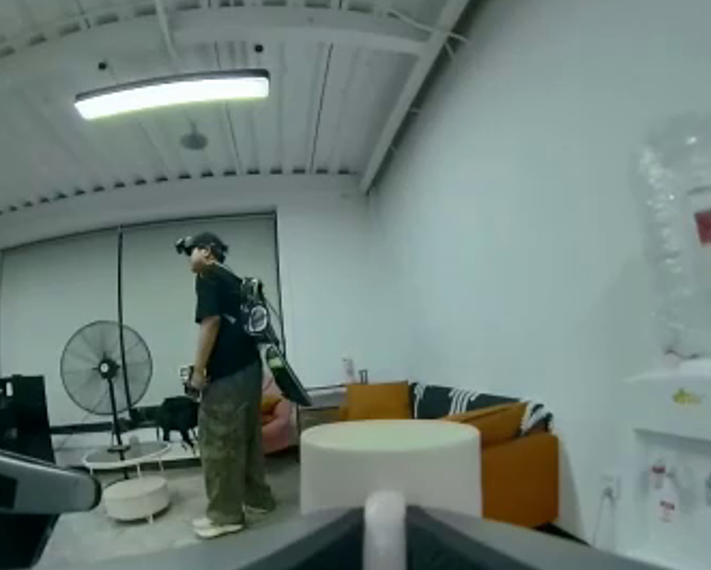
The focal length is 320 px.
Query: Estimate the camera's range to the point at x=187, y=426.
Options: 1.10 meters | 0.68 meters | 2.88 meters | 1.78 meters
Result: 2.88 meters
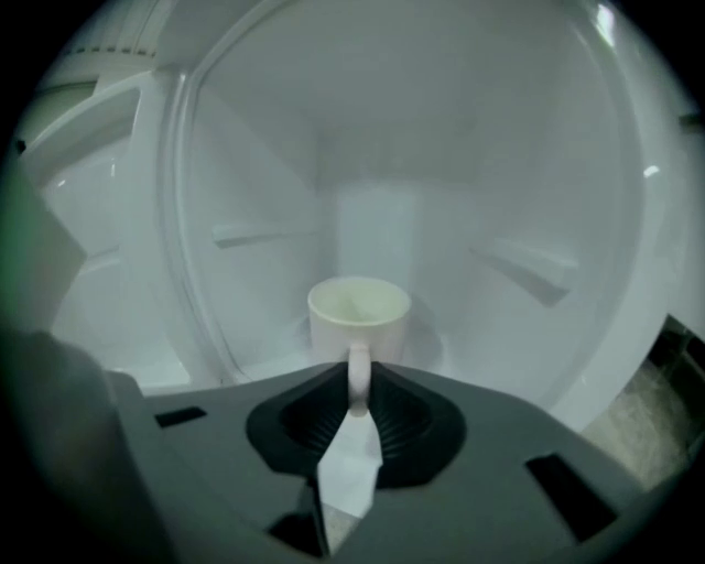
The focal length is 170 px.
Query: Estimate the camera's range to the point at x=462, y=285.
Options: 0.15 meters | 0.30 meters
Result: 0.15 meters
